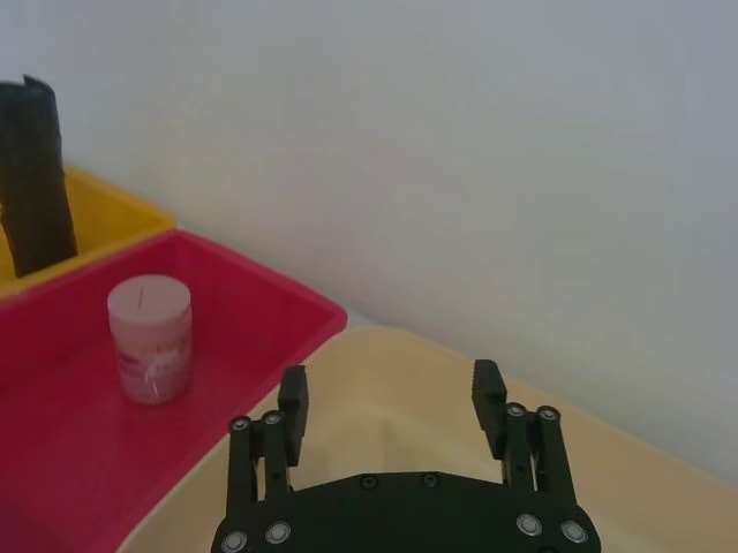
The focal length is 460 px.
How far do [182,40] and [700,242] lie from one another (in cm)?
47.7

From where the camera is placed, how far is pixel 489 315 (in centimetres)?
40.8

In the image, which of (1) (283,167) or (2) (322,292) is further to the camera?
(2) (322,292)

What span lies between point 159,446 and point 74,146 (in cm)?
46.6

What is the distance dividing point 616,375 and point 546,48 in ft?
0.860

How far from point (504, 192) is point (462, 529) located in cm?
30.0

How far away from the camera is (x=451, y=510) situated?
0.338 feet

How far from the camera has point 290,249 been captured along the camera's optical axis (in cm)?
48.4

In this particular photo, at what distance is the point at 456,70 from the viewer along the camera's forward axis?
0.340 meters

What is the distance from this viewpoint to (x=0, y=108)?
315 millimetres

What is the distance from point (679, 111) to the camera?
0.950 feet

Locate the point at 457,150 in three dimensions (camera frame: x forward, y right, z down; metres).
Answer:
(0.363, 0.070, -0.100)

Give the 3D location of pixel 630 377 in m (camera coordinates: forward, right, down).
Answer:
(0.372, 0.215, 0.084)

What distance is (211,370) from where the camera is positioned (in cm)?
36.1

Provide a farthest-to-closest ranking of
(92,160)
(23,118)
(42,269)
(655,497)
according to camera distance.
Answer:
1. (92,160)
2. (42,269)
3. (23,118)
4. (655,497)

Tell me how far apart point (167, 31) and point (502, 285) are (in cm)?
40.3

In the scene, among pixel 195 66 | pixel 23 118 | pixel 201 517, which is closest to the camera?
pixel 201 517

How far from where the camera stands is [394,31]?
1.143 ft

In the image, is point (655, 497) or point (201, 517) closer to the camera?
point (201, 517)

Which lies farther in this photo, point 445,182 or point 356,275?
point 356,275

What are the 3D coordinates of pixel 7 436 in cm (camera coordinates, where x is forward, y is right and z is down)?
(28.3, -22.7, 10.1)

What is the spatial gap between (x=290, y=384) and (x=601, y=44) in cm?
29.4

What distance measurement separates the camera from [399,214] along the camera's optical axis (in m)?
0.409
